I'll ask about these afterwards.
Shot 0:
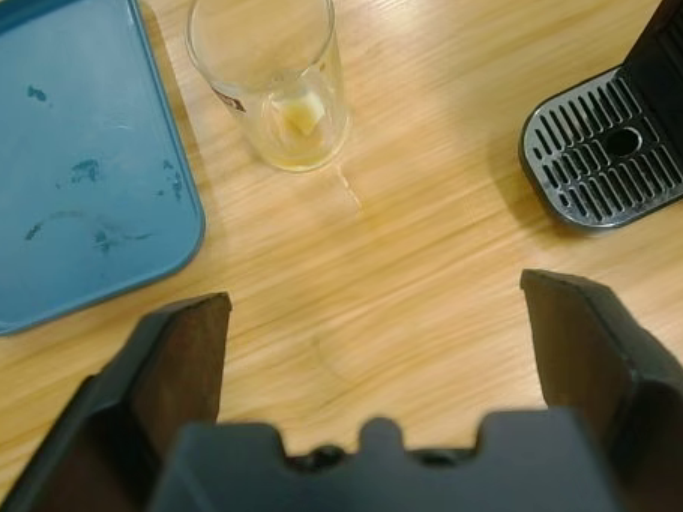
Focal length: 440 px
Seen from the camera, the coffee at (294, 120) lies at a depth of 244 mm.
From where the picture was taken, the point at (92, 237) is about 303 mm away.
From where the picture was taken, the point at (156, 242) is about 295 mm away.
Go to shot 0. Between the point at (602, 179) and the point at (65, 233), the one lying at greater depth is the point at (65, 233).
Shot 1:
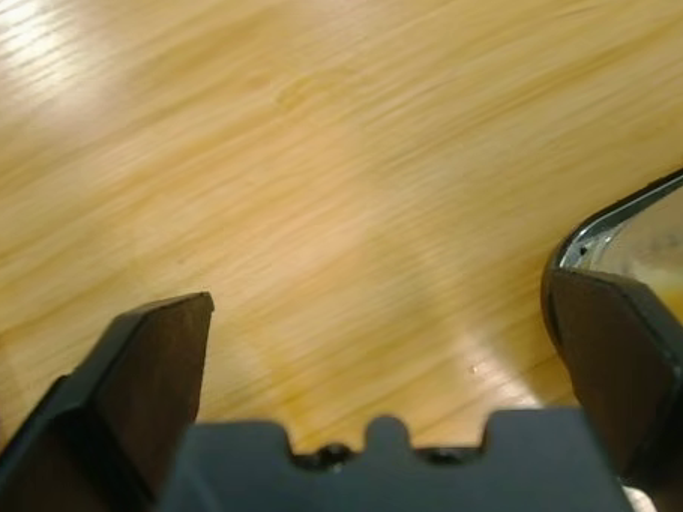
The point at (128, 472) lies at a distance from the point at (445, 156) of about 145 mm.
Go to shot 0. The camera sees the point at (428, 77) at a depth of 302 mm.
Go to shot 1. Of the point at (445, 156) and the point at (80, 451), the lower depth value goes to the point at (80, 451).
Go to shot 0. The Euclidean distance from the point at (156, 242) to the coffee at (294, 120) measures 122 mm.
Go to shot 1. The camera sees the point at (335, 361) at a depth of 160 mm.
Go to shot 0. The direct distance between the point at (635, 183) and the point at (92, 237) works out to 326 mm.
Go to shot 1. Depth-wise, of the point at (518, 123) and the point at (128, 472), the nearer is the point at (128, 472).
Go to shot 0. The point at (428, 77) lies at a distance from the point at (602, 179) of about 126 mm.
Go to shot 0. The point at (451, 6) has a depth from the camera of 313 mm.
